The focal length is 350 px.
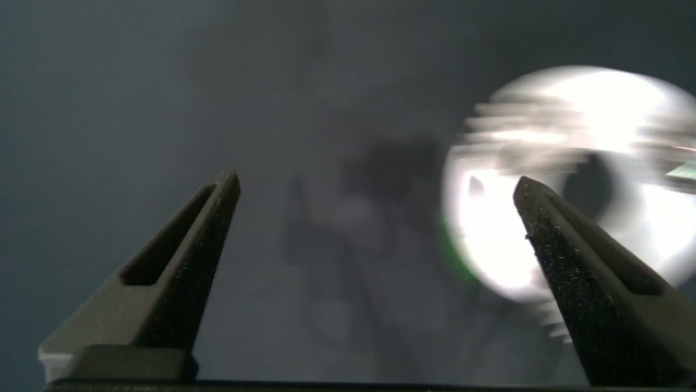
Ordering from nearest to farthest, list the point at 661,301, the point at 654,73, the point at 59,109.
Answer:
1. the point at 661,301
2. the point at 654,73
3. the point at 59,109

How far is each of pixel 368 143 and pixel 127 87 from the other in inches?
5.99

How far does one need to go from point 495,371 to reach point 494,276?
0.211 ft

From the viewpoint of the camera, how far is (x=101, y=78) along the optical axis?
0.216 meters

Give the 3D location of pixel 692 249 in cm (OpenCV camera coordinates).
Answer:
(19.9, 3.1, 20.3)

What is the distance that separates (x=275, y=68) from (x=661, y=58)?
216 mm

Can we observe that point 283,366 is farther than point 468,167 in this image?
Yes

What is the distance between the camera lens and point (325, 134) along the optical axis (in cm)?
21.1

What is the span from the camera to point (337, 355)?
229 millimetres

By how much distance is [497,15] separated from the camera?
19.7 cm

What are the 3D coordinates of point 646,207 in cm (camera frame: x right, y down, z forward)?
(16.8, 0.7, 19.6)

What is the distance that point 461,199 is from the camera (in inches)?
8.03

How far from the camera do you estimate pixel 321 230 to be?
0.718 feet

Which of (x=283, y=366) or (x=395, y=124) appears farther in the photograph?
(x=283, y=366)

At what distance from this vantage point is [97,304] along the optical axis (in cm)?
7.0

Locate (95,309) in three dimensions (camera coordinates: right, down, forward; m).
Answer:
(-0.050, 0.022, 0.069)

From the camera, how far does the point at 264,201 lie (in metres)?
0.219

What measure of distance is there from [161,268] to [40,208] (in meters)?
0.217

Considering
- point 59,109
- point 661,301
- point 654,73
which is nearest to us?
point 661,301

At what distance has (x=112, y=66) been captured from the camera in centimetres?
21.5

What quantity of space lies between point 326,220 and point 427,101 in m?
0.093

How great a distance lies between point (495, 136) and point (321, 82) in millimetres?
105
